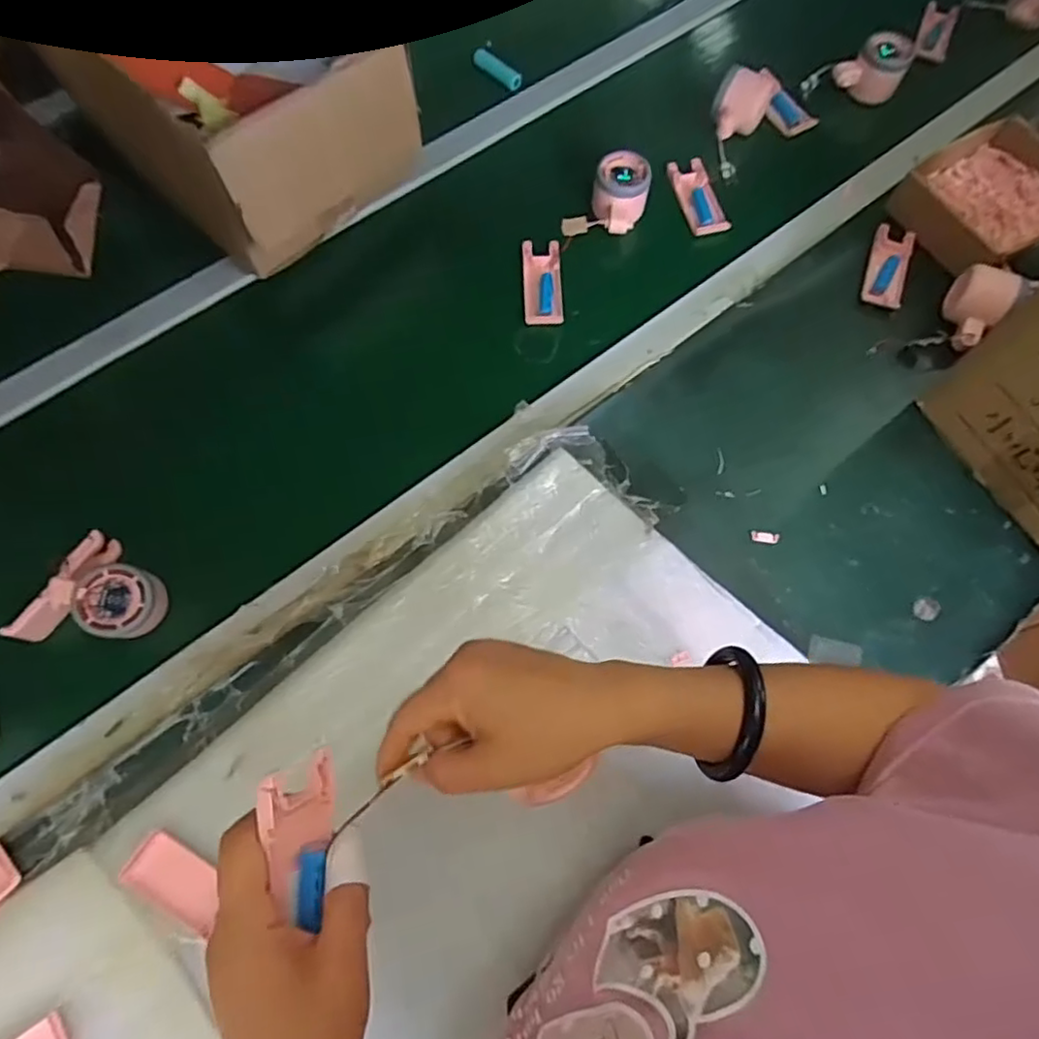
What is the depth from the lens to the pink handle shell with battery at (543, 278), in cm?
67.5
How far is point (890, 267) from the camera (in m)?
0.677
